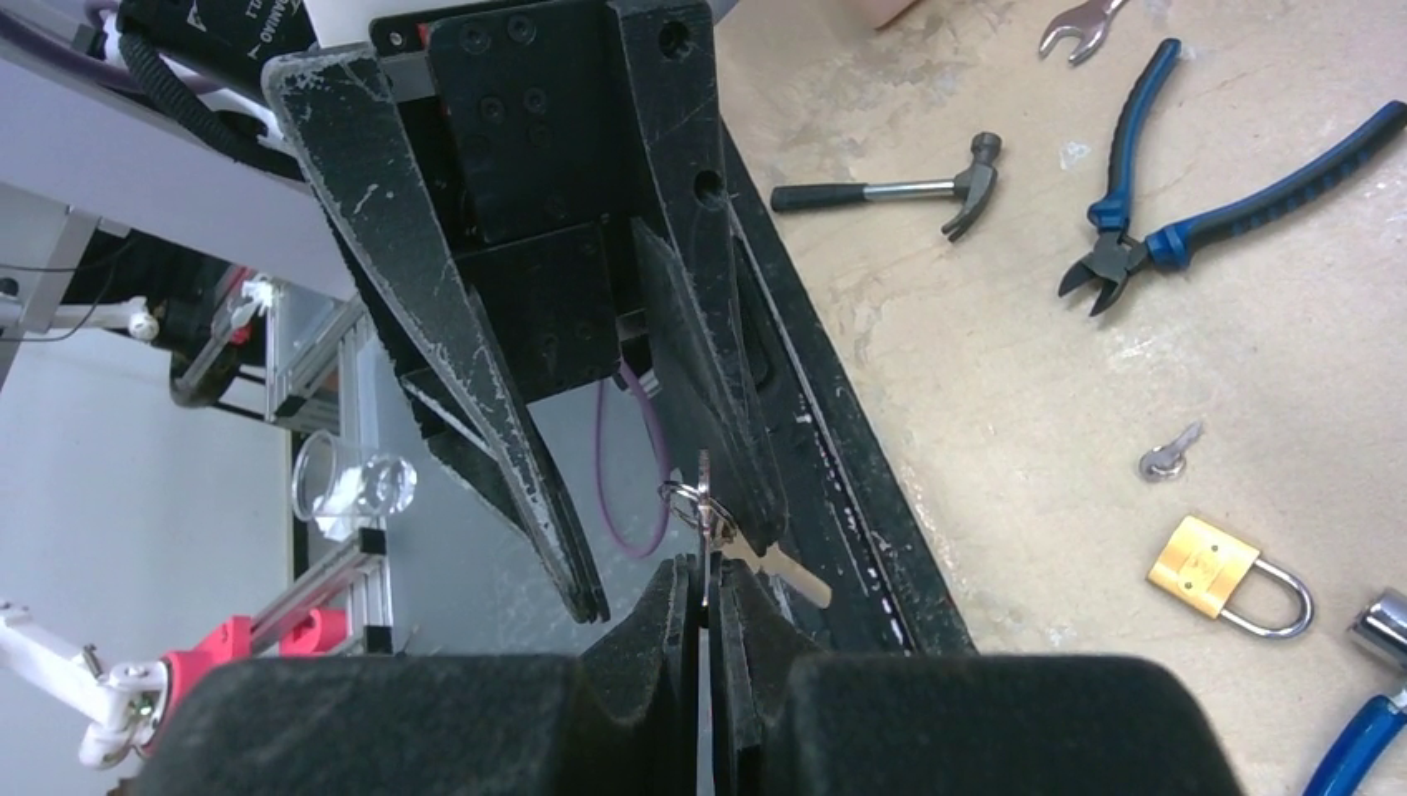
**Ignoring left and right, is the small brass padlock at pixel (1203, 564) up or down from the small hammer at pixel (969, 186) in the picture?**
down

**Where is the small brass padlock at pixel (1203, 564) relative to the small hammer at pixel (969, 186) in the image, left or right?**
right

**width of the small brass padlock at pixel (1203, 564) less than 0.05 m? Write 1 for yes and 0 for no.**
1

